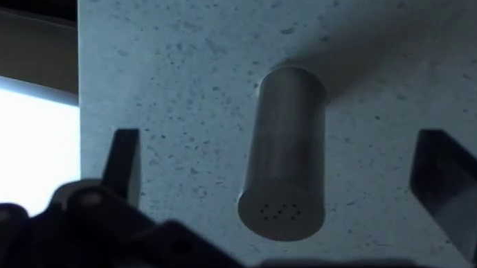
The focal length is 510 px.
<question>How much is the width of the silver salt shaker?
1. 3.0 centimeters
2. 1.9 centimeters</question>
<answer>1</answer>
<question>If I'm looking through this camera, how far away is the silver salt shaker?
1. 130.1 centimeters
2. 37.8 centimeters
3. 70.2 centimeters
4. 20.4 centimeters</question>
<answer>4</answer>
